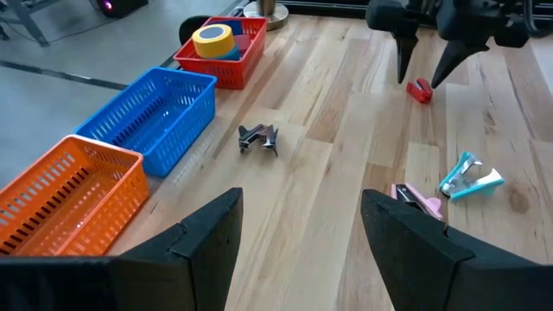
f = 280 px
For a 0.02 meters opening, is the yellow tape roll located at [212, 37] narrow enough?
Nope.

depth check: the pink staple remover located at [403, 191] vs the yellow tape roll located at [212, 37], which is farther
The yellow tape roll.

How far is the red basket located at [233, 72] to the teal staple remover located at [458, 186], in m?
0.328 meters.

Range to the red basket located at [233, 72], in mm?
421 millimeters.

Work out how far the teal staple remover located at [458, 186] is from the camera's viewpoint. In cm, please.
29.1 centimeters.

